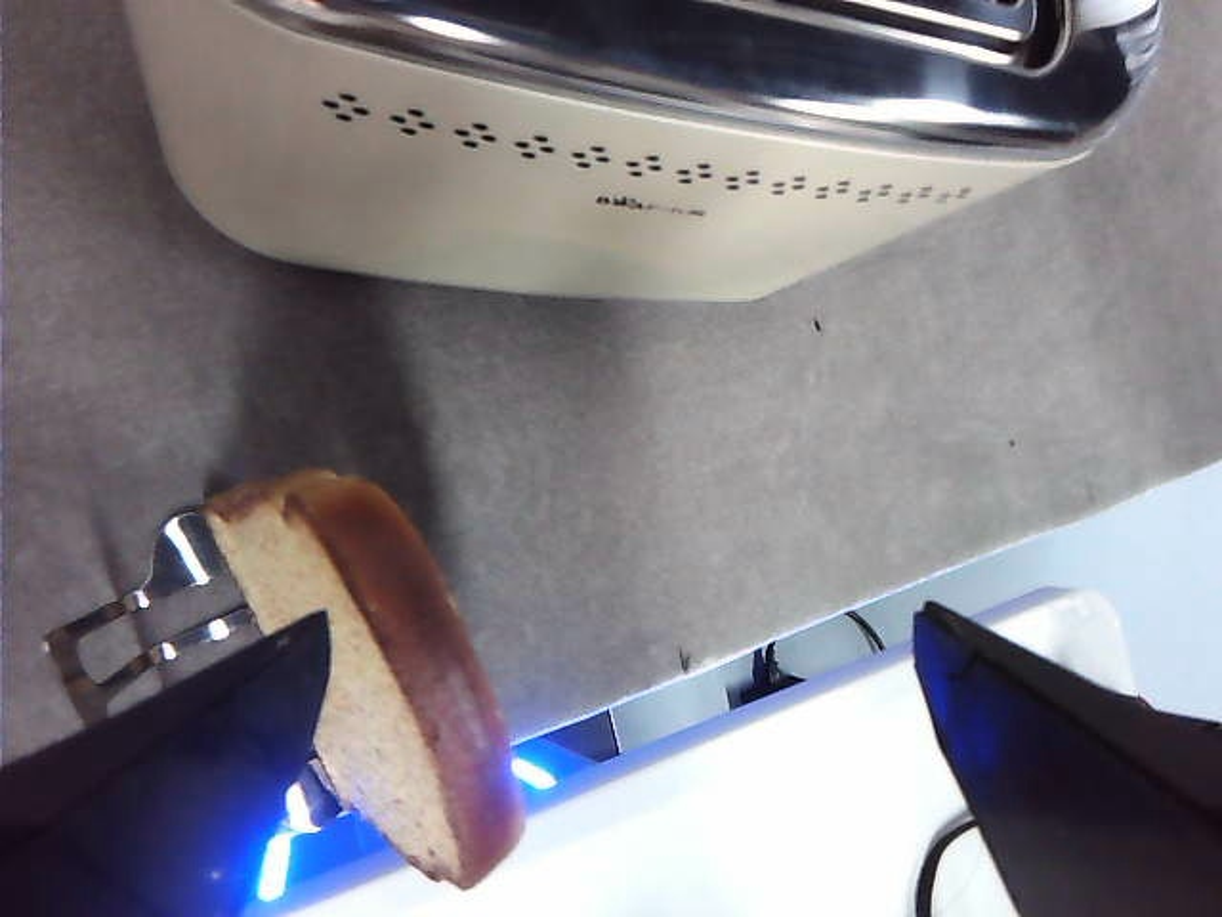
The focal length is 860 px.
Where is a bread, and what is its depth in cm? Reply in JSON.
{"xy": [413, 744], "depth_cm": 9.7}
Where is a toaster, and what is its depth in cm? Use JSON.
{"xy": [566, 148], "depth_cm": 19.5}
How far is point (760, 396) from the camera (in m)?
0.385
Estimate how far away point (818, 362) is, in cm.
39.8
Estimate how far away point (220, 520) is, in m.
0.267
